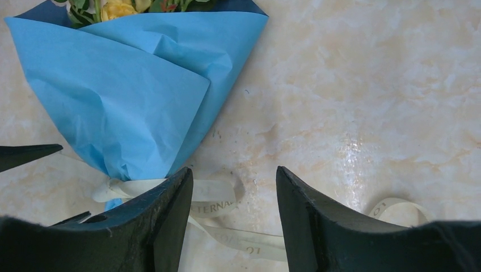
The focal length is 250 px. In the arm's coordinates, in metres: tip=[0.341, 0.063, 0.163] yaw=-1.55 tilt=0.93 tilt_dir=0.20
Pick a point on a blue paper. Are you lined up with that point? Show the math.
Blue paper: at (131, 76)
Spot straight below the gripper: (265, 159)
Offset right in the image ≈ -0.118 m
Offset up in the image ≈ 0.082 m
Image right, in the arm's axes = (cos(yaw), sin(yaw)) = (cos(-1.55), sin(-1.55)) = (0.021, -1.000)
Image up, in the arm's axes = (-sin(yaw), cos(yaw)) = (1.000, 0.021)
Move = offset right · image right + offset up · image up = -0.118 · (0.021, -1.000) + 0.082 · (1.000, 0.021) = (0.080, 0.120) m
Goal = tip + move = (0.341, 0.063) + (0.080, 0.120) = (0.421, 0.183) m
Length of the move = √(0.080² + 0.120²) = 0.144 m
Lined up (within 0.02 m)? 0.144 ≥ 0.02, so no
